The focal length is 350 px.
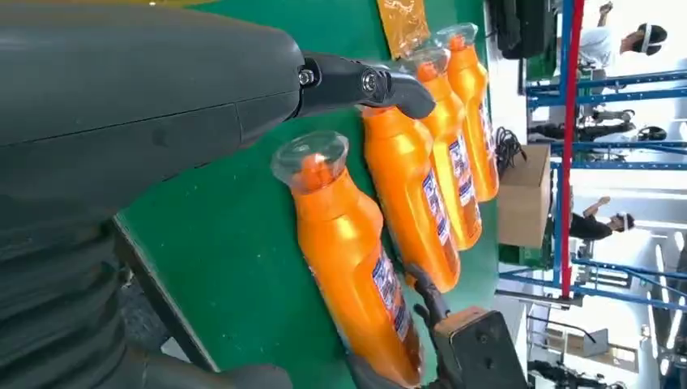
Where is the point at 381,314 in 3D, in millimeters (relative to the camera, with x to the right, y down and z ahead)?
(30, 108, 318)

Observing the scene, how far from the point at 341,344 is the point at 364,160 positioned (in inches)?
7.98

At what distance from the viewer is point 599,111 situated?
3295 mm

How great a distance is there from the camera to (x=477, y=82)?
19.09 inches

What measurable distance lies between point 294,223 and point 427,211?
0.515ft

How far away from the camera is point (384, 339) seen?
326 millimetres

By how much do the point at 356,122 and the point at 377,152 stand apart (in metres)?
0.044

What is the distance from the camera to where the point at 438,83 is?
1.270ft

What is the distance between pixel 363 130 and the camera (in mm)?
380

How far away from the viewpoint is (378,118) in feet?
1.085

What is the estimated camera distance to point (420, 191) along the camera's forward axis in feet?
1.208

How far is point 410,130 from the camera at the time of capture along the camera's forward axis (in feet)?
1.114

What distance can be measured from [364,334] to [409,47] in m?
0.347

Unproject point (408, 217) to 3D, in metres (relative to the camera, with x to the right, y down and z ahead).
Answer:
(0.065, 0.023, 0.381)

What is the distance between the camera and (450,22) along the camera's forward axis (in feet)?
1.893

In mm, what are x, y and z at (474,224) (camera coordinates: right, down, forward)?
(183, 41, 509)
